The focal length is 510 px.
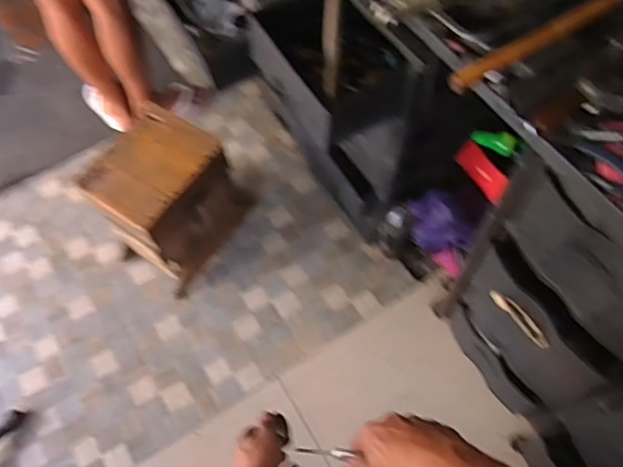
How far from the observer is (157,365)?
56.90 inches

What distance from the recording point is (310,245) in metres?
1.60

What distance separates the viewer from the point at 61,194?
1705 mm

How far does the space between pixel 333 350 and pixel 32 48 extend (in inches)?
66.31

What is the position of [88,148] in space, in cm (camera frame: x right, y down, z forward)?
(-77.4, -29.5, 178.2)

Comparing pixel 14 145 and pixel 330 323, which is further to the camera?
pixel 14 145

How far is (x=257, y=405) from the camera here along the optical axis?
54.60 inches

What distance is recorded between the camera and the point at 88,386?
4.700 feet

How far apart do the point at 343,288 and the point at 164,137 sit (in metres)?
0.66

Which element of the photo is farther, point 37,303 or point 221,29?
point 37,303

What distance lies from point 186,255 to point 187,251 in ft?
0.04

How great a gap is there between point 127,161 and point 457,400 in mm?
1052

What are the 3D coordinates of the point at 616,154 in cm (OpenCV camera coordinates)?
(40.8, -10.6, 68.6)

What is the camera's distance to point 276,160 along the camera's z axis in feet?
5.82

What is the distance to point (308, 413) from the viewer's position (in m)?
1.39

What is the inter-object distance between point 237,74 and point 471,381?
1.00m

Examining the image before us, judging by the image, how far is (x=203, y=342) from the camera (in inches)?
58.11

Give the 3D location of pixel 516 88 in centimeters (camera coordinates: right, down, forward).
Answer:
(29.4, -20.8, 73.6)

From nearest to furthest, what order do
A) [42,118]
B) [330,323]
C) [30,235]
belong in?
[330,323]
[30,235]
[42,118]

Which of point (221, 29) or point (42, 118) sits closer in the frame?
point (221, 29)

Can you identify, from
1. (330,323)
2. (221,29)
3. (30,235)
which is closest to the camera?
(221,29)

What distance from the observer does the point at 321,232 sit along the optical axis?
1630 millimetres

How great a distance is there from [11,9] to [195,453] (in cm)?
176.4
